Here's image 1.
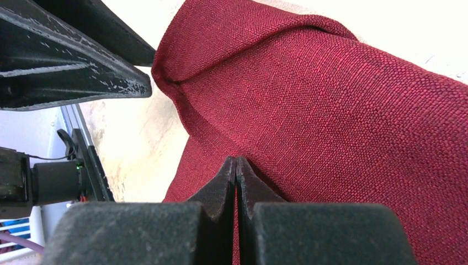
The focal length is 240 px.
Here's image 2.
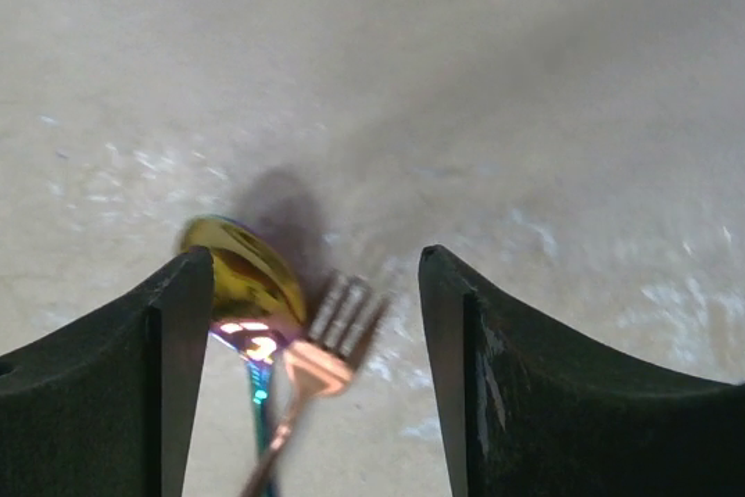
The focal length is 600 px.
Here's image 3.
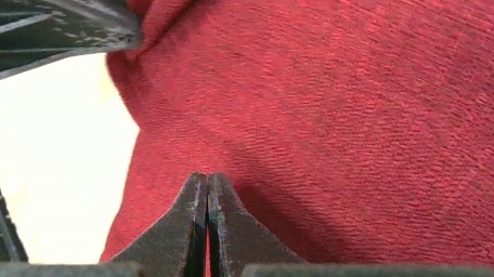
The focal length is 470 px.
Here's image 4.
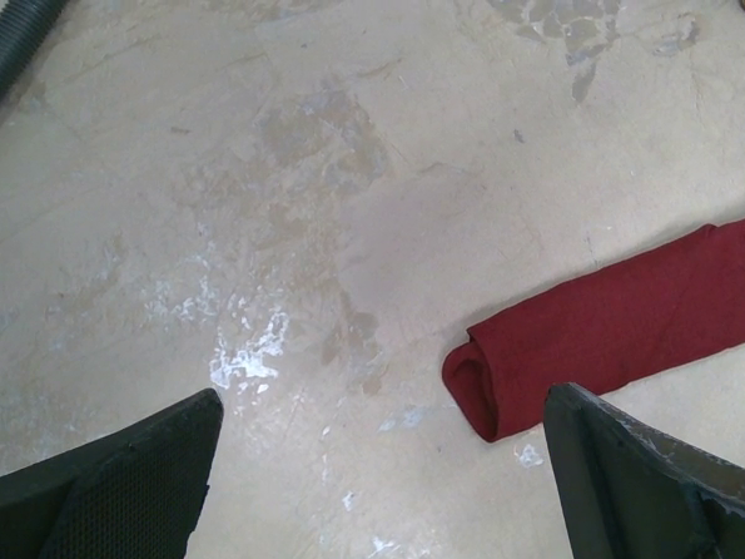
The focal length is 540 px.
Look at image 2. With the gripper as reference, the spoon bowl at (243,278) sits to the left.
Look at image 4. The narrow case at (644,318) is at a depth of 14.7 in.
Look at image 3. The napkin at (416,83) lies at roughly 4.0 in from the camera.
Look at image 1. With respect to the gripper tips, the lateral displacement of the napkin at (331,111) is 1.6 in right.
